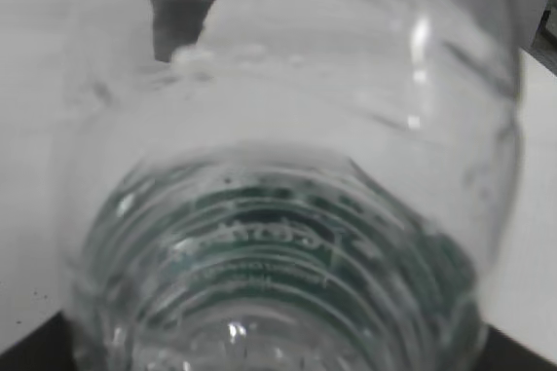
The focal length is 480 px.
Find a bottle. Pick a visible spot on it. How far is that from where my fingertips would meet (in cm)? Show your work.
Where the fingertips would meet: pixel (257, 265), depth ≈ 12.0 cm
Bottle: pixel (288, 145), depth ≈ 26.0 cm
Forward = object depth − fingertip depth = 26.0 − 12.0 = 14.0 cm
Right of the fingertips ≈ 2.0 cm
Down from the fingertips ≈ -2.8 cm
Distance = √(forward² + right² + down²) = √(14.0² + 2.0² + (-2.8)²) = 14.4 cm
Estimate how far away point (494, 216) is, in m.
0.224
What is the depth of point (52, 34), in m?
0.391
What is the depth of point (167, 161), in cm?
24.3
